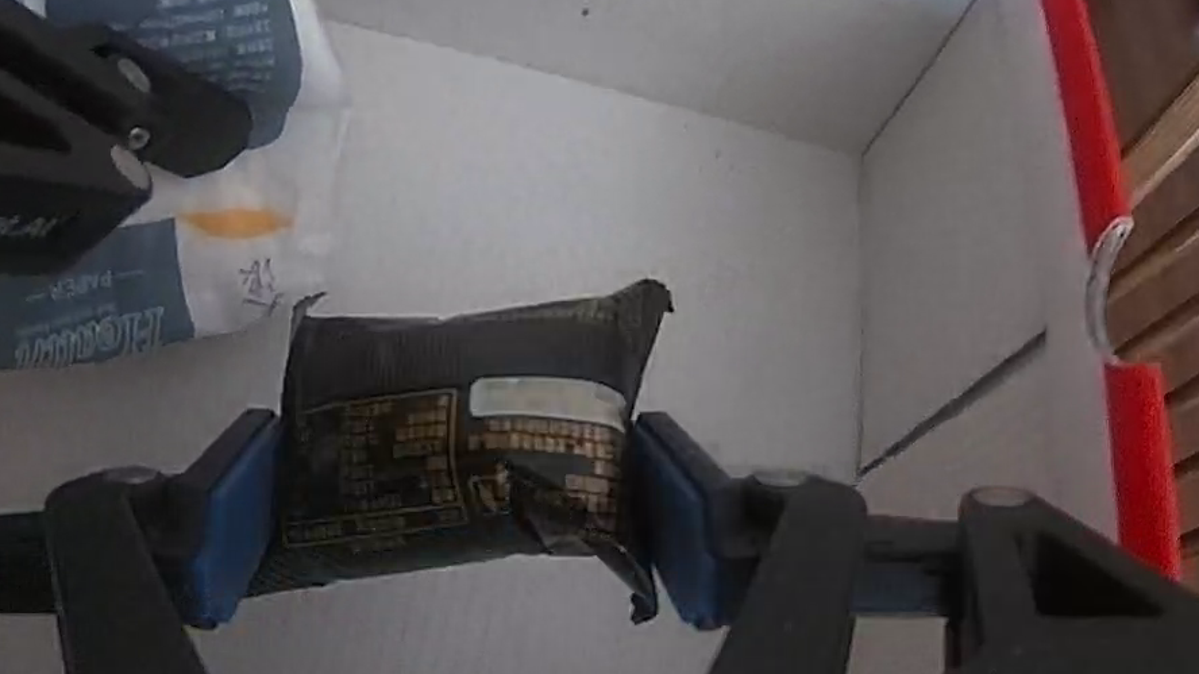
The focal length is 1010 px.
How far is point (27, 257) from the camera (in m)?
0.112
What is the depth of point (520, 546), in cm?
12.4
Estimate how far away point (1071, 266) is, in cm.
15.8
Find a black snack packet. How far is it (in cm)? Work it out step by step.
Location: (434, 442)
Endpoints: (285, 434), (626, 450)
Size in the image = √((626 - 285)² + (450 - 434)²) = 341 px
Physical size ≈ 4.5 cm
Depth = focal length × physical size / size in the image = 1010 × 4.5 / 341 = 13.3 cm
